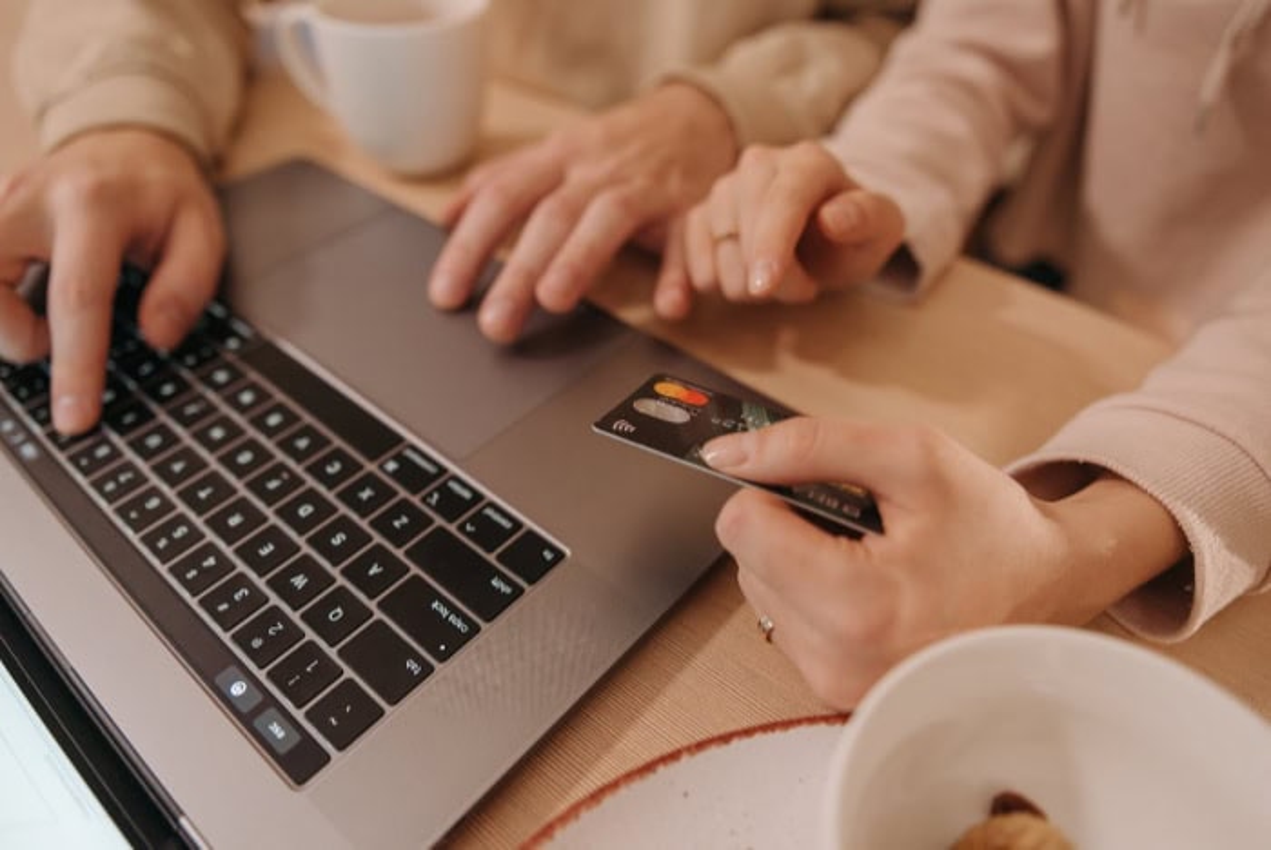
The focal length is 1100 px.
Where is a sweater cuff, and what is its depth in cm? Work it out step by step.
Position in the image: (128, 113)
Endpoints: (46, 109), (202, 118)
Span in the image = √((202 - 46)² + (118 - 109)²) = 156 px
Physical span ≈ 7.2 cm
Distance = focal length × physical span / span in the image = 1100 × 7.2 / 156 = 50.8 cm
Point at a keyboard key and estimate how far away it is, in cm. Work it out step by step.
Position in the image: (324, 402)
Endpoints: (251, 349), (389, 449)
Span in the image = √((389 - 251)² + (449 - 349)²) = 170 px
Physical span ≈ 6.3 cm
Distance = focal length × physical span / span in the image = 1100 × 6.3 / 170 = 40.8 cm
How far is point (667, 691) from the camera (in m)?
0.333
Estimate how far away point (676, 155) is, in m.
0.505
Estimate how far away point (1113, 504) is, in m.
0.344
